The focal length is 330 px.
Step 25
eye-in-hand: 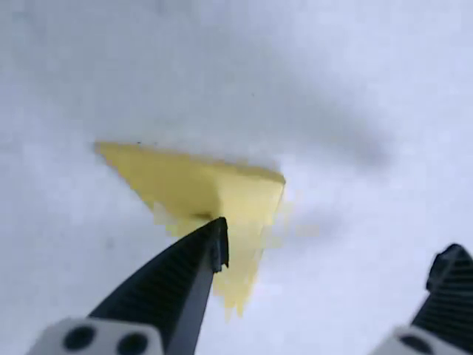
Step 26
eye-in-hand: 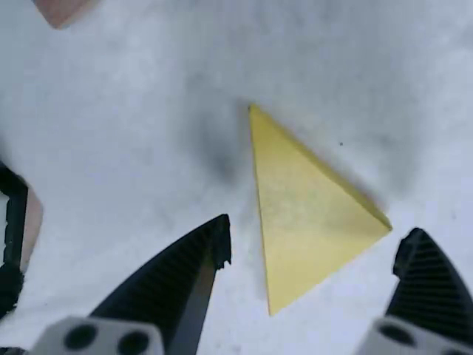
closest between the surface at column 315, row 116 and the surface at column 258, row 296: the surface at column 315, row 116
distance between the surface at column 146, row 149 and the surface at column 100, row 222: 47 millimeters
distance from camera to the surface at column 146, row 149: 138 millimeters
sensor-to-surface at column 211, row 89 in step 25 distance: 123 millimeters
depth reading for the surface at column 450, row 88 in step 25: 127 millimeters
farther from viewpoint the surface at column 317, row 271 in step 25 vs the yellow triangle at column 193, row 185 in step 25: the surface at column 317, row 271 in step 25
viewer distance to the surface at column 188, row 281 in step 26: 96 millimeters
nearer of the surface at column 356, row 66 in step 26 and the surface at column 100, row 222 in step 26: the surface at column 356, row 66 in step 26
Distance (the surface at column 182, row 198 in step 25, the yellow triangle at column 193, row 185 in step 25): 8 millimeters
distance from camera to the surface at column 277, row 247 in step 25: 155 millimeters
